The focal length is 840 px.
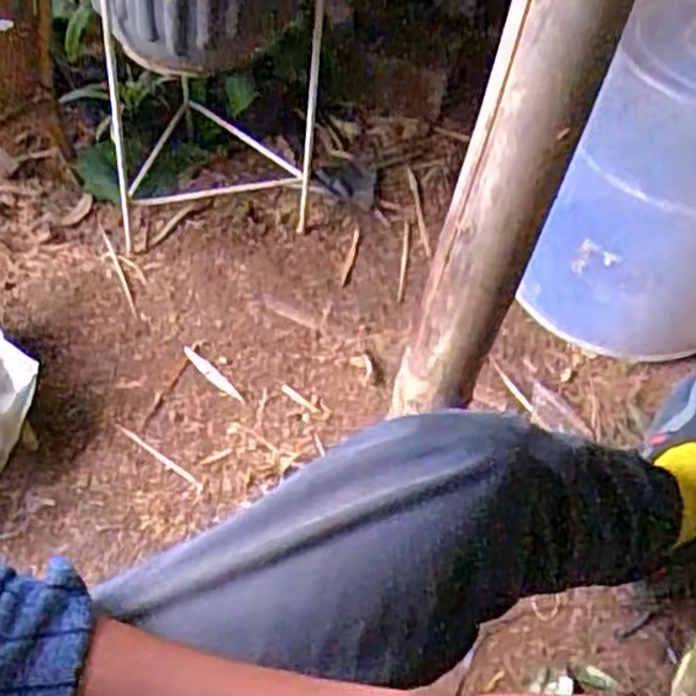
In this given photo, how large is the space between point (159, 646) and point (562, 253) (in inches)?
29.77

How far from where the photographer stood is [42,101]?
121.0 centimetres

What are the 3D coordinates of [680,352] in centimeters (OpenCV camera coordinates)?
(41.5, 0.6, 111.0)

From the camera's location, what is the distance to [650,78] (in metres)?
0.863

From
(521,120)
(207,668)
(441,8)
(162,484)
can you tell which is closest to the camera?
(207,668)

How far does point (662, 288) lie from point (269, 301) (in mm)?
476

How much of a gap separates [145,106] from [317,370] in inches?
19.92

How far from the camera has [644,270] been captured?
1.000 metres

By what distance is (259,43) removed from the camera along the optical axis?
3.612 feet

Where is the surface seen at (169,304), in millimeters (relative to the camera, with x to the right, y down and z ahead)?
(-234, -58, 1092)

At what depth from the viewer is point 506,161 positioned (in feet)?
1.767

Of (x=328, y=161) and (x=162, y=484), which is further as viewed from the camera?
(x=328, y=161)

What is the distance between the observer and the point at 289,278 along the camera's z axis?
1.139 metres

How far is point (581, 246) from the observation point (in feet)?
3.273

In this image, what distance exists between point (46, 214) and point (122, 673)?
0.982 metres

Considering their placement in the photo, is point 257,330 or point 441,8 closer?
point 257,330

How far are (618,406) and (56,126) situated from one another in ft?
2.885

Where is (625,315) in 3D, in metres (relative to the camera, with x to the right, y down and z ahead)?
(0.340, -0.040, 1.086)

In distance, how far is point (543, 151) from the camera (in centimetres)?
52.7

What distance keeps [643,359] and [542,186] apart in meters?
0.621

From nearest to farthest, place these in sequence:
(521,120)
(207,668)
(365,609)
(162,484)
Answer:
(207,668)
(365,609)
(521,120)
(162,484)

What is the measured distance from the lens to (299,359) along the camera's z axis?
1046 mm

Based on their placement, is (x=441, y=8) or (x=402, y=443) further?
(x=441, y=8)
